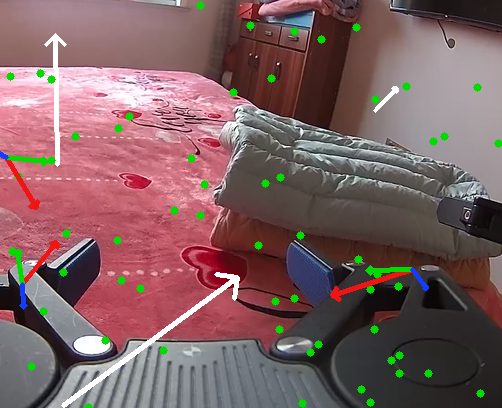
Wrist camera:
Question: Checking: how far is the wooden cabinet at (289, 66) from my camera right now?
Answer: Approximately 179 cm.

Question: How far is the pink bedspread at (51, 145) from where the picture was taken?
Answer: About 64 cm from the camera.

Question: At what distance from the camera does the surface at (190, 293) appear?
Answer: The surface at (190, 293) sits about 31 cm away.

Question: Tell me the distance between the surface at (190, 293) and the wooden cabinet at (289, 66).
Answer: It comes to 172 cm.

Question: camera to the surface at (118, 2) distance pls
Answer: It's roughly 199 cm from the lens.

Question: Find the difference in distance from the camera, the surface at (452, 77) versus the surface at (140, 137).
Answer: Something like 42 cm.

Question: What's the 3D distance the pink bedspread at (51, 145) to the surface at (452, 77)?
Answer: Around 143 cm.

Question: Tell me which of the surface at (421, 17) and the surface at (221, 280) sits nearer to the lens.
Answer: Should be the surface at (221, 280).

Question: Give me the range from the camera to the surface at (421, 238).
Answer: Estimated at 33 cm.

